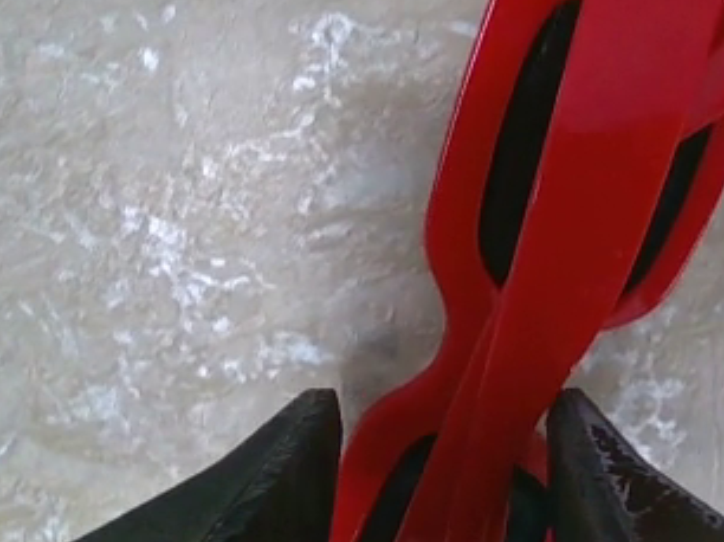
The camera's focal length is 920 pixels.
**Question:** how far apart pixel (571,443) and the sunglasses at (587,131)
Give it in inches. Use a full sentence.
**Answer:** Measured point to point, pixel (571,443) and the sunglasses at (587,131) are 1.7 in apart.

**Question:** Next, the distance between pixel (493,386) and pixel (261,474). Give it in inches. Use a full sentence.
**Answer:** Measured in 3D, the distance from pixel (493,386) to pixel (261,474) is 1.8 in.

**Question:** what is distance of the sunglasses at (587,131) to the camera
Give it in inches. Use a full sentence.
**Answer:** The estimated depth of the sunglasses at (587,131) from the camera is 4.9 in.

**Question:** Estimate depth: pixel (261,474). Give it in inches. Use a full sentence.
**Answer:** The camera sees pixel (261,474) at a depth of 4.1 in.

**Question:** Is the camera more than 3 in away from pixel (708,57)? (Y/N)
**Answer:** Y

